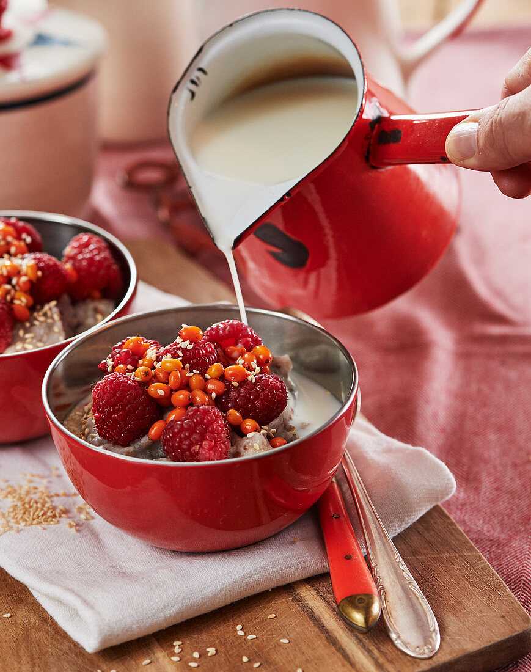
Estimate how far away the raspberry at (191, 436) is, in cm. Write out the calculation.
Edge pixels: (161, 436), (230, 436)
True size ≈ 2.5 cm
Apparent size = 230 - 161 = 69 px
Focal length ≈ 1690 px
Distance = focal length · true size / apparent size = 1690 · 2.5 / 69 = 61.2 cm
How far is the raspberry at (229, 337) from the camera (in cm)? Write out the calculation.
Edge pixels: (203, 337), (261, 339)
True size ≈ 2.2 cm
Apparent size = √((261 - 203)² + (339 - 337)²) = 58 px
Distance = focal length · true size / apparent size = 1690 · 2.2 / 58 = 64.1 cm
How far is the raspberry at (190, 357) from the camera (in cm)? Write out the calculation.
Edge pixels: (165, 346), (215, 362)
True size ≈ 2.0 cm
Apparent size = √((215 - 165)² + (362 - 346)²) = 52 px
Distance = focal length · true size / apparent size = 1690 · 2.0 / 52 = 65.0 cm
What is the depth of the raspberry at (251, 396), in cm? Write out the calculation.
Edge pixels: (215, 400), (287, 400)
True size ≈ 2.7 cm
Apparent size = 287 - 215 = 72 px
Distance = focal length · true size / apparent size = 1690 · 2.7 / 72 = 63.4 cm
